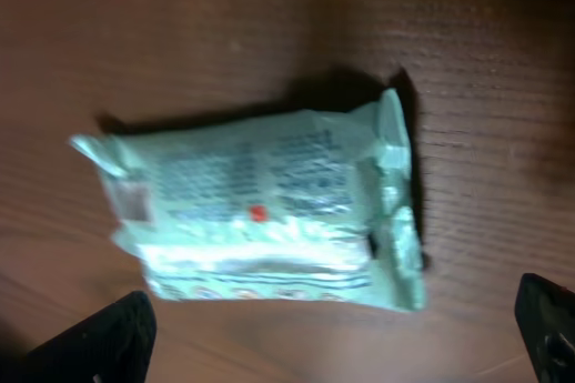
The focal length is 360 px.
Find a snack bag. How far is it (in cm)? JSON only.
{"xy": [260, 201], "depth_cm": 11.5}
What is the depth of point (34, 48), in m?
0.14
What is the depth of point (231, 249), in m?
0.13
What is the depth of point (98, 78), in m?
0.14
